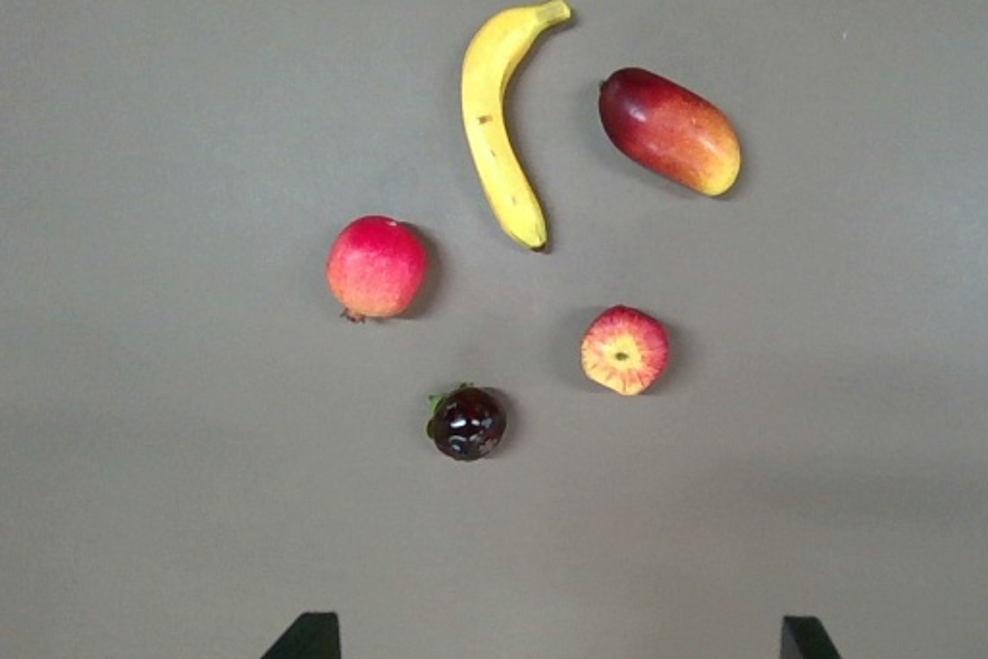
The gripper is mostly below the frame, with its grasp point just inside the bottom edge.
Is the arm lined up on the apple @ x=624, y=349, give or take 1.4 in? Return JSON.
Answer:
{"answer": false}
Is the arm lined up on the dark berry @ x=467, y=426, give or take 2 in? Return JSON.
Answer:
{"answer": false}
Estimate the distance between the camera and the dark berry @ x=467, y=426. I need it in inches. Return JSON.
Answer:
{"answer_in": 23}
How far should I advance the hand so its fingertips are level with the apple @ x=624, y=349? I need it in inches. Return JSON.
Answer:
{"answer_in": 16}
